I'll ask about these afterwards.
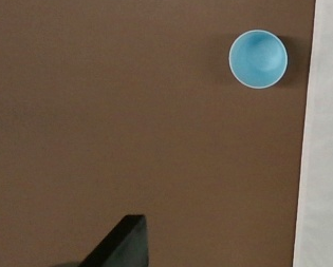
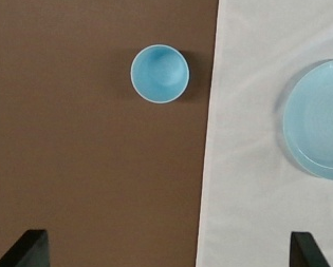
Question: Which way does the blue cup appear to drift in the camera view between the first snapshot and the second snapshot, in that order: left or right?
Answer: left

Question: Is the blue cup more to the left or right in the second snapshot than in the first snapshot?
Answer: left

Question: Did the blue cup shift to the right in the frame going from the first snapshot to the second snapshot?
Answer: no

